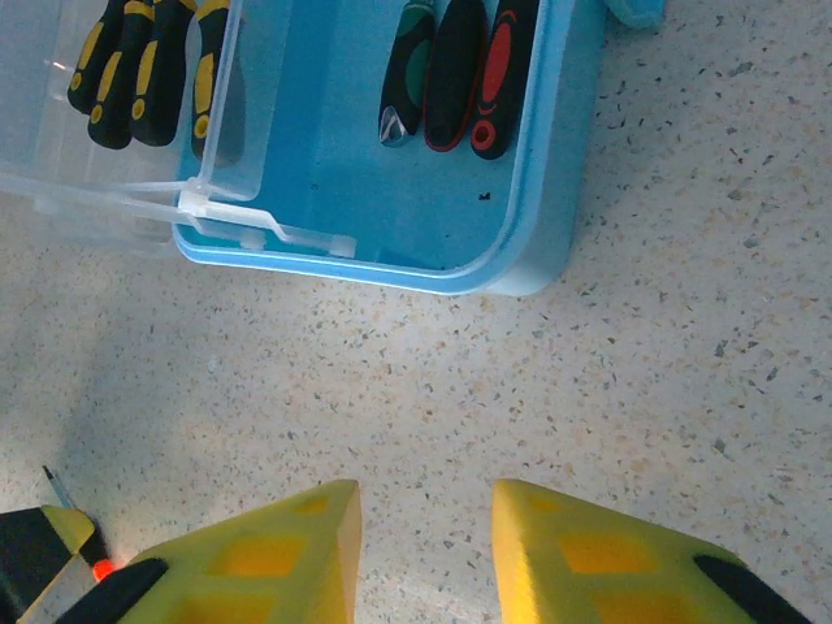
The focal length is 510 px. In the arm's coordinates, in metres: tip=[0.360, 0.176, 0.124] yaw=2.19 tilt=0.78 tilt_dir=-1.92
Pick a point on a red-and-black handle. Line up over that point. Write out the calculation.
Red-and-black handle: at (460, 44)
Going straight down, the gripper lands at: (571, 449)
Error right in the picture ≈ -0.031 m
Error up in the picture ≈ 0.163 m
Picture right, in the arm's axes = (cos(yaw), sin(yaw)) = (cos(2.19), sin(2.19)) = (-0.580, 0.814)
Picture up, in the arm's axes = (-sin(yaw), cos(yaw)) = (-0.814, -0.580)
Move = error right * picture right + error up * picture up = -0.031 * (-0.580, 0.814) + 0.163 * (-0.814, -0.580) = (-0.115, -0.120) m
Goal = tip + move = (0.360, 0.176) + (-0.115, -0.120) = (0.245, 0.056) m
Distance to move = sqrt((-0.115)^2 + (-0.120)^2) = 0.166 m
Lined up already (within 0.02 m)? 0.166 >= 0.02, so no
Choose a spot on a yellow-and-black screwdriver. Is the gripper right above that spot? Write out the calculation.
Yellow-and-black screwdriver: at (102, 39)
Going straight down, the gripper lands at: (571, 449)
Error right in the picture ≈ -0.168 m
Error up in the picture ≈ 0.173 m
Picture right, in the arm's axes = (cos(yaw), sin(yaw)) = (cos(2.19), sin(2.19)) = (-0.580, 0.814)
Picture up, in the arm's axes = (-sin(yaw), cos(yaw)) = (-0.814, -0.580)
Move = error right * picture right + error up * picture up = -0.168 * (-0.580, 0.814) + 0.173 * (-0.814, -0.580) = (-0.043, -0.237) m
Goal = tip + move = (0.360, 0.176) + (-0.043, -0.237) = (0.317, -0.061) m
Distance to move = sqrt((-0.043)^2 + (-0.237)^2) = 0.241 m
Lined up (within 0.02 m)? 0.241 >= 0.02, so no
